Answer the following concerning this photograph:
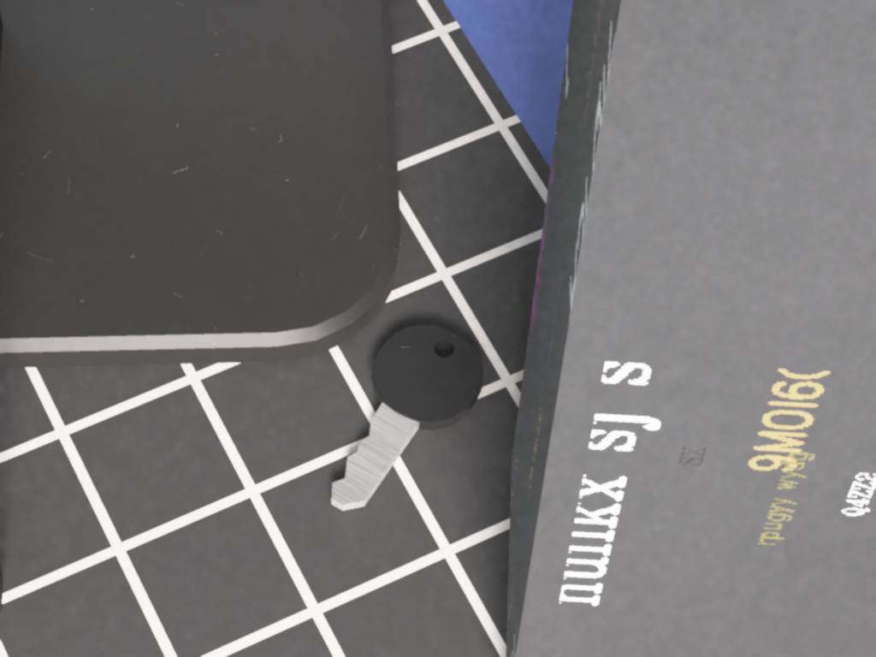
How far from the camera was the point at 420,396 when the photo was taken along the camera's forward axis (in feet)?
1.545

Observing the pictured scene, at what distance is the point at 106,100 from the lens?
497mm

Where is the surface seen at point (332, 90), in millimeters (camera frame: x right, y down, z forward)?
(-22, -50, 500)

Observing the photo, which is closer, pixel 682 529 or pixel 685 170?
pixel 685 170

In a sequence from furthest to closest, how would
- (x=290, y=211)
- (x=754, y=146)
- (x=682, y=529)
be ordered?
(x=290, y=211), (x=682, y=529), (x=754, y=146)

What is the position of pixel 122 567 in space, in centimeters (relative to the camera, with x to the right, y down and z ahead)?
(-6.0, 4.5, 45.4)

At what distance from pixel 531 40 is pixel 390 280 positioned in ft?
0.244

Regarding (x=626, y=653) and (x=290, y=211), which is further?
(x=290, y=211)

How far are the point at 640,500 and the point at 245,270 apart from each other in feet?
0.468

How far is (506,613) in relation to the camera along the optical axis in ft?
1.481

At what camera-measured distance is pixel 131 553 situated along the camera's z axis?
0.455m

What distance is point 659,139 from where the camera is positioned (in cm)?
27.8

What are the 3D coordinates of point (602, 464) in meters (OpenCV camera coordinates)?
(0.024, 0.020, 0.348)

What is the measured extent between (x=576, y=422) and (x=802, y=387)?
3.3 centimetres

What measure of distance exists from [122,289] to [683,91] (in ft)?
0.734

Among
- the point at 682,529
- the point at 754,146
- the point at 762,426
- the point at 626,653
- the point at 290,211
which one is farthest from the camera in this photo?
the point at 290,211

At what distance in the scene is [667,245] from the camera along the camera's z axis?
29.7 cm

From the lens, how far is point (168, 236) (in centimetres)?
48.0

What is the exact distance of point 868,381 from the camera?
32.4 centimetres

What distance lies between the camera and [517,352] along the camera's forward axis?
0.481 metres

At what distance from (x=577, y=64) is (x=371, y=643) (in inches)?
6.15

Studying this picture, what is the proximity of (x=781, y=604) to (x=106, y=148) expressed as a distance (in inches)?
7.13
